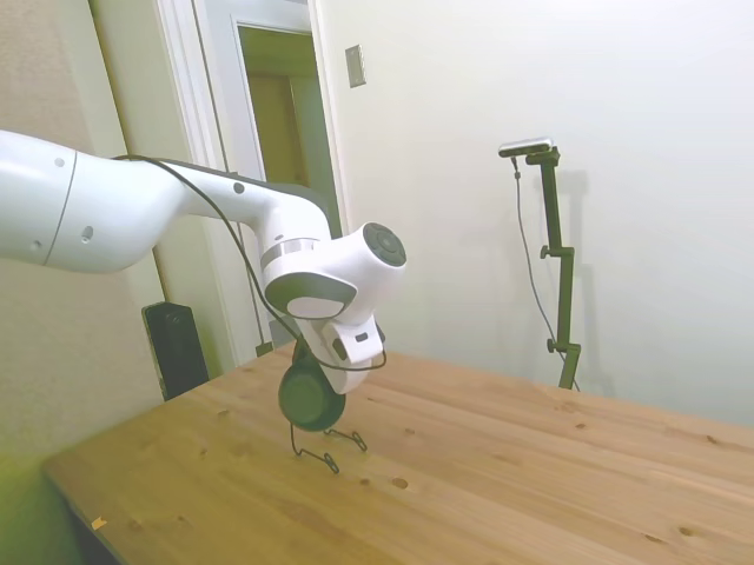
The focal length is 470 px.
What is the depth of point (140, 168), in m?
0.454
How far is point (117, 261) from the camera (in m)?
0.428
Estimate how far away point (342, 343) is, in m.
0.644
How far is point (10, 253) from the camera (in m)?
0.387
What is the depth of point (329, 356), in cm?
70.2
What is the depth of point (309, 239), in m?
0.563
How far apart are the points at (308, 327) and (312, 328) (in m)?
0.013
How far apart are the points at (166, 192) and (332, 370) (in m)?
0.357
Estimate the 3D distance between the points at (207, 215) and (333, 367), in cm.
28.5
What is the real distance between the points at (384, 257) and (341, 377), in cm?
22.3
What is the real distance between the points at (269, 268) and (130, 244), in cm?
16.2
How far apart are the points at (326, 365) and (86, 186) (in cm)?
41.6
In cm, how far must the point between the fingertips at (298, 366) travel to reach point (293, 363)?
1.8
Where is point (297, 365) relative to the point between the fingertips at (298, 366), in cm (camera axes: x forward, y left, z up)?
-2.2, -0.2, 0.6
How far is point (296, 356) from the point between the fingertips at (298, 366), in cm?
3.4
